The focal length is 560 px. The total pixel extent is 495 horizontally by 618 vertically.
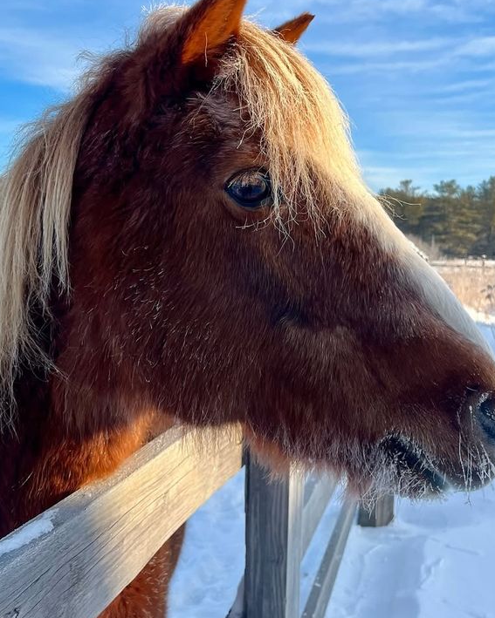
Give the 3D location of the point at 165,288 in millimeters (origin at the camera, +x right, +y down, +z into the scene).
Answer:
(-211, -53, 1452)

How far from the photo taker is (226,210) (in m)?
1.42

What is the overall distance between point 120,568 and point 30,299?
71 centimetres

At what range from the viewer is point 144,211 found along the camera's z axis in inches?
56.9

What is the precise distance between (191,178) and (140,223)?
18cm

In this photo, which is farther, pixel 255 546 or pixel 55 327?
pixel 255 546

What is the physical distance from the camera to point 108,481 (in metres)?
1.39

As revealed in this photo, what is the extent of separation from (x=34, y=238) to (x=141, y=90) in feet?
1.60

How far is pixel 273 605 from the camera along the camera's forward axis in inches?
99.8

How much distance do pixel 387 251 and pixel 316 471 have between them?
60cm

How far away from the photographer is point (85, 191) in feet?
4.97

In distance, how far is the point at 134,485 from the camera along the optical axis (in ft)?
4.86

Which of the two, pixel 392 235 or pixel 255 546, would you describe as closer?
pixel 392 235

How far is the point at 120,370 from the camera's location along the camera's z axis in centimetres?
151

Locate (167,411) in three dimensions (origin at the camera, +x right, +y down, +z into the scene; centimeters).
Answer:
(-21, 27, 153)

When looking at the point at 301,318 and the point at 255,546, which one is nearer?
the point at 301,318

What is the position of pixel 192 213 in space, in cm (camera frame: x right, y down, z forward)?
(-14, -24, 142)

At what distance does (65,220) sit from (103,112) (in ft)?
1.09

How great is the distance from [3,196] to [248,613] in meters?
2.06

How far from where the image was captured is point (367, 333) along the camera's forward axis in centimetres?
137

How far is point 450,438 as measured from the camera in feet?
4.31
